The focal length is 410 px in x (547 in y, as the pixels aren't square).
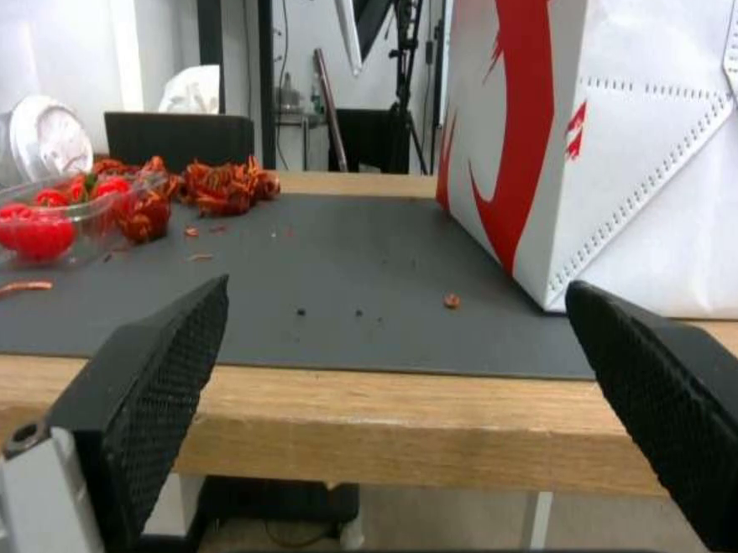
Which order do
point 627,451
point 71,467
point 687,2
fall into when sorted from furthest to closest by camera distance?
point 687,2, point 627,451, point 71,467

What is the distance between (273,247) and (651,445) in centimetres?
29.1

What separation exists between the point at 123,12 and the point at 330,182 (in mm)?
451

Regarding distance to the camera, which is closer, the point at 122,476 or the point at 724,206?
the point at 122,476

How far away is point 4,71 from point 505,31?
959 mm

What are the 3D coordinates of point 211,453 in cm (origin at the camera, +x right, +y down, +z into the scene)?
(-6.0, 5.1, 15.5)

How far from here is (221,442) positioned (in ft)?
0.508

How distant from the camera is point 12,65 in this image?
0.767 m

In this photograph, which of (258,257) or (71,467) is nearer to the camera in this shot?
(71,467)

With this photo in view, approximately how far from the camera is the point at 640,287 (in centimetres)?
23.2

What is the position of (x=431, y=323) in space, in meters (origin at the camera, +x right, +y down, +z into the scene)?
(0.034, 0.019, 0.222)

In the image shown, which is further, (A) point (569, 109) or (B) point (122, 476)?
(A) point (569, 109)

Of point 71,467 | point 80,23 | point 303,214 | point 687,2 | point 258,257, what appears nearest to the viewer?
point 71,467

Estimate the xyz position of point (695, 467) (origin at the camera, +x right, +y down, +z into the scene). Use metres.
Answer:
(0.061, 0.027, 0.077)

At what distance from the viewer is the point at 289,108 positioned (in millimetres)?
1848

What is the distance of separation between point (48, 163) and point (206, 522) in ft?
3.038

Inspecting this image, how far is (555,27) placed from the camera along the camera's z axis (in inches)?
8.62

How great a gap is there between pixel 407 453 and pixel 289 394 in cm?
4.9

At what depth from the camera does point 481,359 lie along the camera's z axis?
0.625 ft

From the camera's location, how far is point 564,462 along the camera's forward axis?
0.154 meters

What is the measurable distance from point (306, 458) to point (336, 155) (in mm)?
2674

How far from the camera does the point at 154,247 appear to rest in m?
0.333

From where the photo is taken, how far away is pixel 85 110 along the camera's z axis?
745mm
